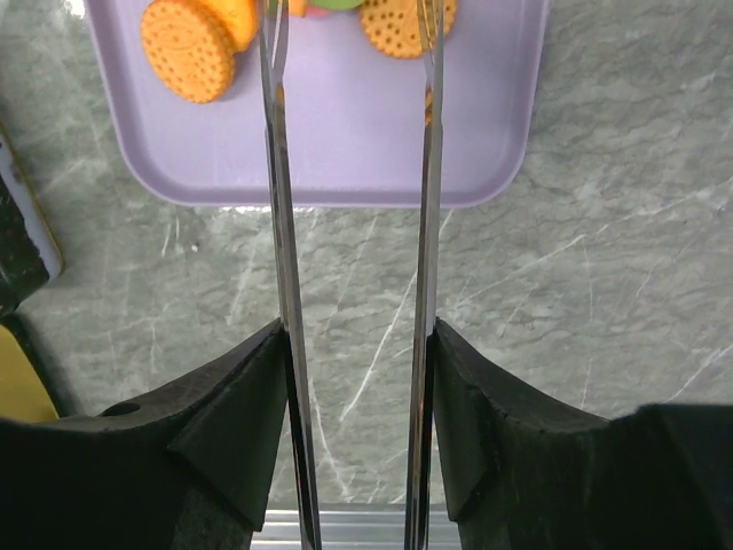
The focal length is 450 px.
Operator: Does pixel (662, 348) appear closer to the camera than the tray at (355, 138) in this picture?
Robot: no
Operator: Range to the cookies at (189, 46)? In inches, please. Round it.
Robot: 8 in
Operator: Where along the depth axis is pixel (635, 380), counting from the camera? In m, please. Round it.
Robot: 0.34 m
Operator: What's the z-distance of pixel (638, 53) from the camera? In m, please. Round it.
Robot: 0.23 m
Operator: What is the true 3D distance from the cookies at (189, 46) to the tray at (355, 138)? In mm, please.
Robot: 92 mm
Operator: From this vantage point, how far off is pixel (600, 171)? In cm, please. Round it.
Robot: 26 cm
